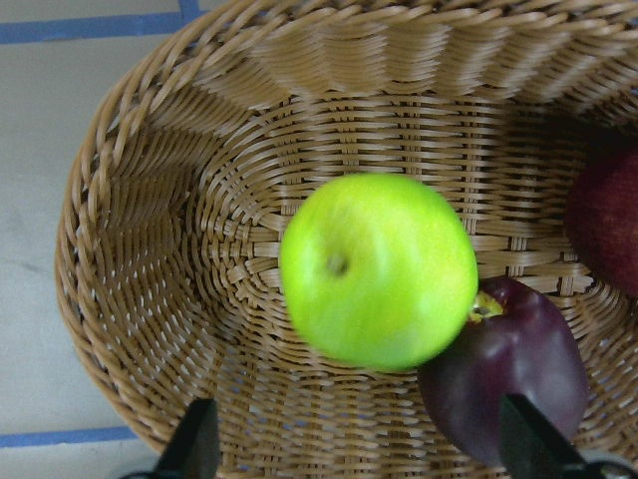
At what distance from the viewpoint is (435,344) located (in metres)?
0.194

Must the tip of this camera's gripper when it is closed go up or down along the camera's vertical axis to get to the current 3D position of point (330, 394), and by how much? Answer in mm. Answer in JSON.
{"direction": "down", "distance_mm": 31}

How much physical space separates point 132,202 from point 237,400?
0.395 ft

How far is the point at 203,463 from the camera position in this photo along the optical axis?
13.0 cm

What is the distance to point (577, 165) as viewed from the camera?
245mm

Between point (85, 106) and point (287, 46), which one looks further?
point (85, 106)

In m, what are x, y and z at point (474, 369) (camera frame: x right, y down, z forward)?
(0.067, 0.056, 0.203)

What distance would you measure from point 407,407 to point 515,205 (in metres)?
0.130

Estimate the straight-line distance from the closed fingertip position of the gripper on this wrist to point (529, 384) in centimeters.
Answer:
8.7

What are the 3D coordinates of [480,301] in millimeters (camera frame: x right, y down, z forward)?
(74, 28, 213)

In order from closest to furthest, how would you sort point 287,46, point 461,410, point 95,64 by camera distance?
point 287,46 → point 461,410 → point 95,64

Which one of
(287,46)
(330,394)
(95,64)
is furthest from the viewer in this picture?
(330,394)

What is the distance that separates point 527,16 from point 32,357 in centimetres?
30.8

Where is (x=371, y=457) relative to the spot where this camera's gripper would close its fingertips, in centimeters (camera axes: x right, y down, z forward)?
(1.5, 5.8, 8.8)

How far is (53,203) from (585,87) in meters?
0.277

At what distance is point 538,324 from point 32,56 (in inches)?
10.85

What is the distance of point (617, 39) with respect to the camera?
0.575ft

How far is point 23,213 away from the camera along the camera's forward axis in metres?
0.252

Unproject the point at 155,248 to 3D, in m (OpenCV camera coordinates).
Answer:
(-0.083, 0.004, 0.231)

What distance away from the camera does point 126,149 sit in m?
0.182

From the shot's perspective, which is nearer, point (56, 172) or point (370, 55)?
point (370, 55)

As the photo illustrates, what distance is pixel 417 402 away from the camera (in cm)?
27.1

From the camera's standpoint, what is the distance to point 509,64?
0.203 m

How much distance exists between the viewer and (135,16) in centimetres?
22.9

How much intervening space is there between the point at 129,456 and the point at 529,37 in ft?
1.055

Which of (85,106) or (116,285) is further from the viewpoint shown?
(85,106)

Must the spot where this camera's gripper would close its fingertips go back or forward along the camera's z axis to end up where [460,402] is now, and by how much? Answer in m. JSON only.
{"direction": "forward", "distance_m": 0.046}
